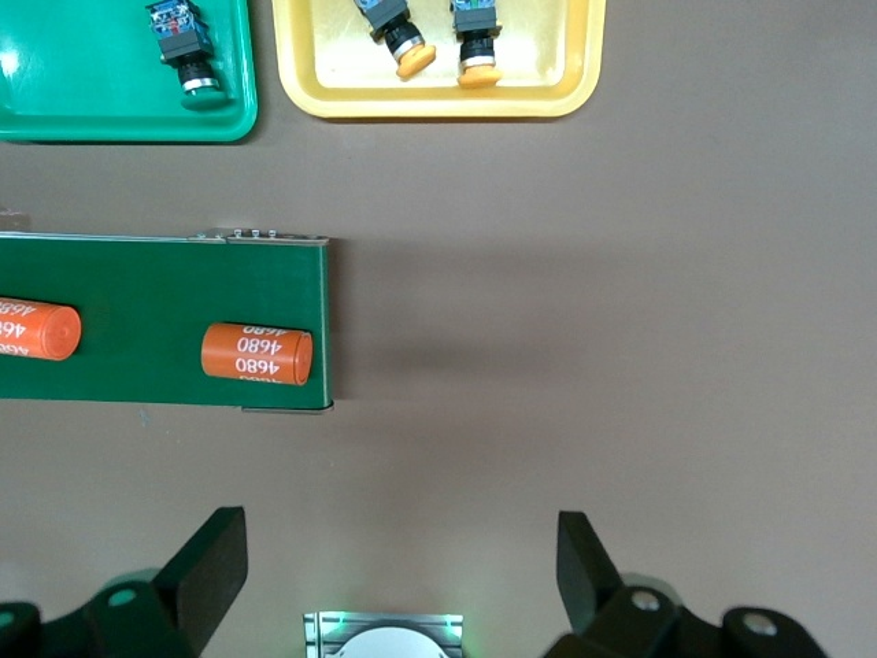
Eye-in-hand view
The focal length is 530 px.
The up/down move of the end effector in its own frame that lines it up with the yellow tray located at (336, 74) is 9.7 inches up.
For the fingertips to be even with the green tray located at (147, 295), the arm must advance 11.7 inches.
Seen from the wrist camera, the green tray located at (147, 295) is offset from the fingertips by 9.4 inches to the left.
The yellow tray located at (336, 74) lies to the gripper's left.
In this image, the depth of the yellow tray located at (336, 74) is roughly 18.0 inches.
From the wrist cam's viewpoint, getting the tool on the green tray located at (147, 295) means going up.
